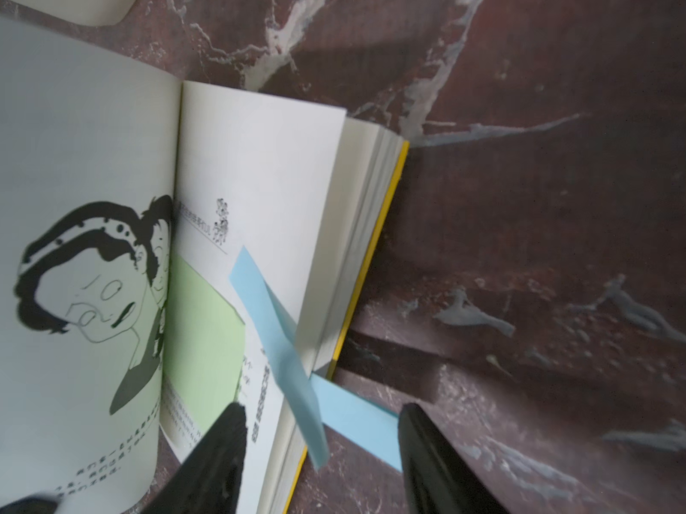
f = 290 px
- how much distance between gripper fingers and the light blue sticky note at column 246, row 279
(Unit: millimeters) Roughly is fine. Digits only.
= 57
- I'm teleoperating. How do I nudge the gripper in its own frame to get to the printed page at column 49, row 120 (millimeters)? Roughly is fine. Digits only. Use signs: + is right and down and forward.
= -88, -82, 37
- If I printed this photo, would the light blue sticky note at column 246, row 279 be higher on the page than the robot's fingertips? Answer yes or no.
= yes
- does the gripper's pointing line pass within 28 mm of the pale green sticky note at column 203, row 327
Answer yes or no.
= no
